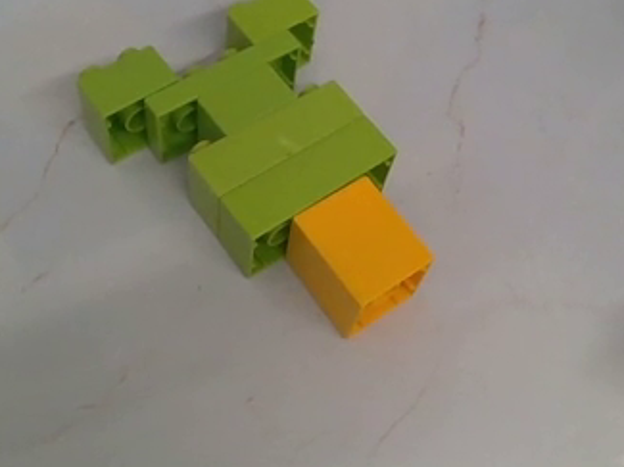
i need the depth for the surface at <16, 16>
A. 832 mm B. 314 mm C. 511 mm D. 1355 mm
B

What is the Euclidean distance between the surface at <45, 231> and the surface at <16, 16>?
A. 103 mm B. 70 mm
A

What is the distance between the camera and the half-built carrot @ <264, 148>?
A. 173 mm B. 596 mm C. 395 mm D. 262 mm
D

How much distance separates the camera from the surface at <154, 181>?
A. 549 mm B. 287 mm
B

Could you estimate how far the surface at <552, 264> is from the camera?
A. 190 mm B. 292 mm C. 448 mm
B

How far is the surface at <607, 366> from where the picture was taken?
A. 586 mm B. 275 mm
B

